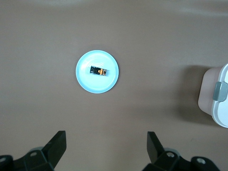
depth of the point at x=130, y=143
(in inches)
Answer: 25.2
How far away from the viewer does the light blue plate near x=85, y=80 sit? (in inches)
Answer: 24.2
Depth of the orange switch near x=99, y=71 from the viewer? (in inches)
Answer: 22.6
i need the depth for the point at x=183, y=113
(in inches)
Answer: 24.5
